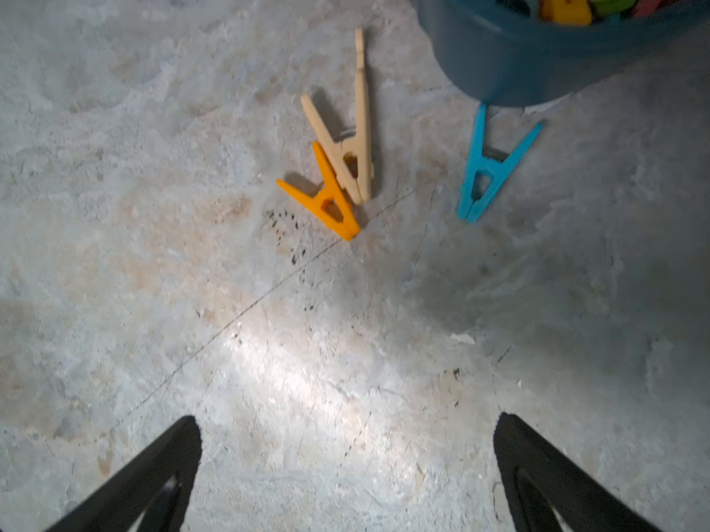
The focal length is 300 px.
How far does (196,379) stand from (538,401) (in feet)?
0.596

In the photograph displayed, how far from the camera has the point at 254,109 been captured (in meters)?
0.161

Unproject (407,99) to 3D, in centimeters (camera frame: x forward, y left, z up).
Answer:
(15.0, -2.6, 7.8)

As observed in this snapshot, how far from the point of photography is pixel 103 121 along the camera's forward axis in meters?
0.174

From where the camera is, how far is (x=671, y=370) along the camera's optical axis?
0.460ft

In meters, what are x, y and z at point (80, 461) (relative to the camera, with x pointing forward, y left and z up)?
(0.186, 0.180, -0.119)

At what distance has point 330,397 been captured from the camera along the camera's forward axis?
161 mm

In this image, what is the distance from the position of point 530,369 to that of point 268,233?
0.478 feet

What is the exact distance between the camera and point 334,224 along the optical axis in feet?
0.497

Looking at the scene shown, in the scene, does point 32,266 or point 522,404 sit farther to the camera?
point 32,266

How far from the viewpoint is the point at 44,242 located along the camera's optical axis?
0.599 ft

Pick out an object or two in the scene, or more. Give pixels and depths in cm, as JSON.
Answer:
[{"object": "bench", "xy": [93, 275], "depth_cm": 17.9}]

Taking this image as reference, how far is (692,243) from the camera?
5.42 inches

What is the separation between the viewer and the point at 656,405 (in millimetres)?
141

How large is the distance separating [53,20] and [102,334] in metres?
0.187

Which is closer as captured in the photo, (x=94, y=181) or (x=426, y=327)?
(x=426, y=327)

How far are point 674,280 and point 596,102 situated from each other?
0.081 metres
